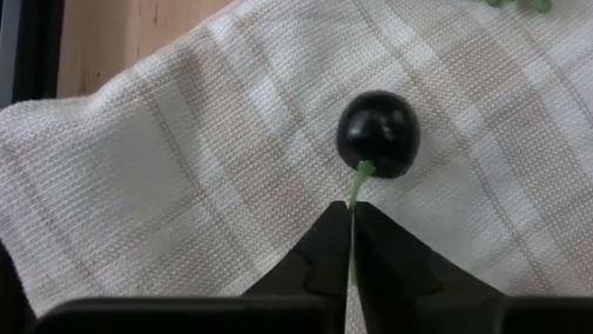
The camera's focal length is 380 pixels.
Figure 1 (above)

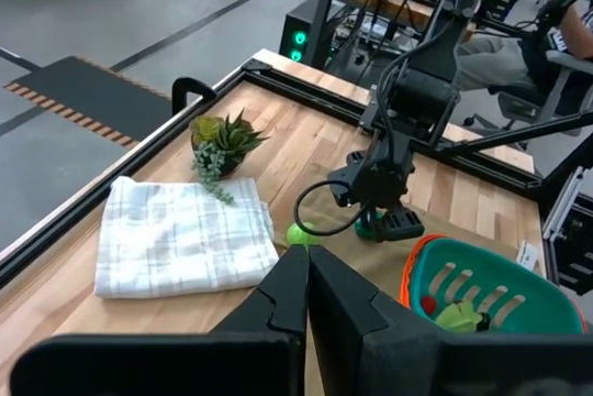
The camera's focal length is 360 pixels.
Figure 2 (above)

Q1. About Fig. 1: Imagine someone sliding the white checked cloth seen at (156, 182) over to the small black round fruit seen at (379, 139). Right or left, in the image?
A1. right

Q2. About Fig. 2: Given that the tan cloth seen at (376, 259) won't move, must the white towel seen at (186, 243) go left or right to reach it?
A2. right

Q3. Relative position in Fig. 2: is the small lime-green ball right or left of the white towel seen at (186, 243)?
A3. right

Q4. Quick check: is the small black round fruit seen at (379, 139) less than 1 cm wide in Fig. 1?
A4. No.

